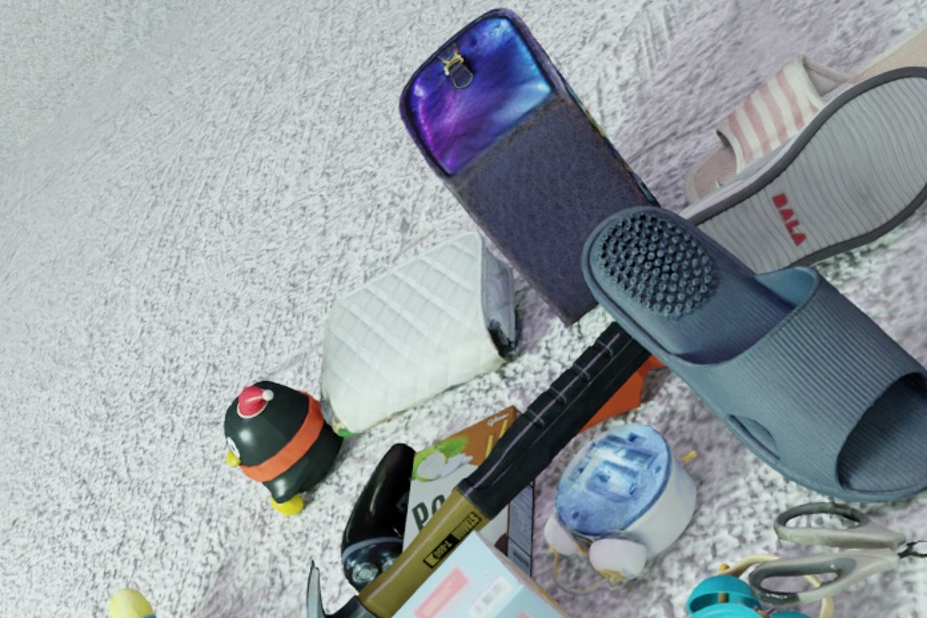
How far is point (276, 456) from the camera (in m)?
1.069
